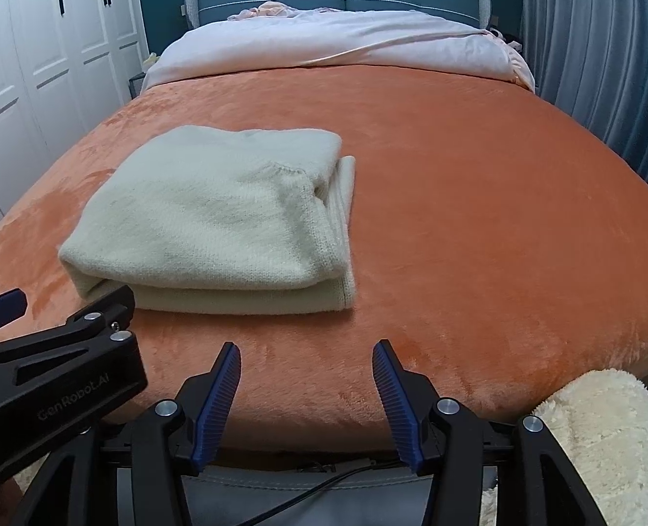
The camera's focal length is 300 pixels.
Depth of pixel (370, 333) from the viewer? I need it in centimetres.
about 21.4 centimetres
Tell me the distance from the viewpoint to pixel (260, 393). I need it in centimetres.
about 18.7 centimetres
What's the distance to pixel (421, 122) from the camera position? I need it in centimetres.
about 51.1 centimetres
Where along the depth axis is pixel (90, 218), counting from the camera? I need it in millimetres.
about 190 millimetres
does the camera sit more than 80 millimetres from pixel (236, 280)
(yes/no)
yes
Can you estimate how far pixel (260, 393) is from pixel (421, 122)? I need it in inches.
about 20.9 inches
